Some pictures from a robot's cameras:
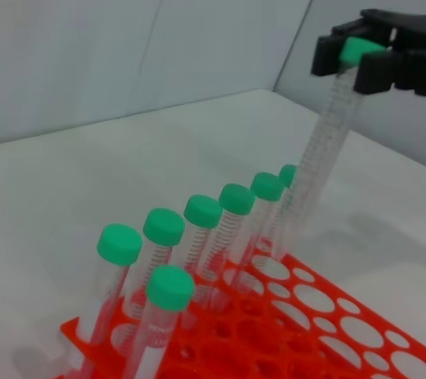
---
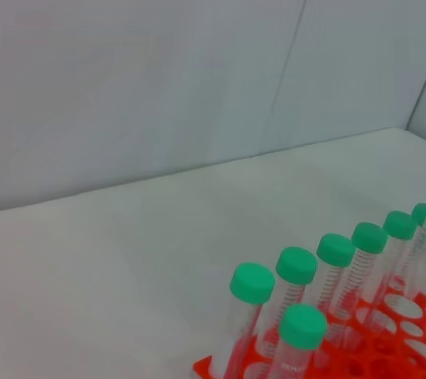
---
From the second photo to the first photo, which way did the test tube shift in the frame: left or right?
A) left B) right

A

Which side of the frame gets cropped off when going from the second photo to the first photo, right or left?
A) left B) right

A

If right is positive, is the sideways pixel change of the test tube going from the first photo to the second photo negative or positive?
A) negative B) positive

B

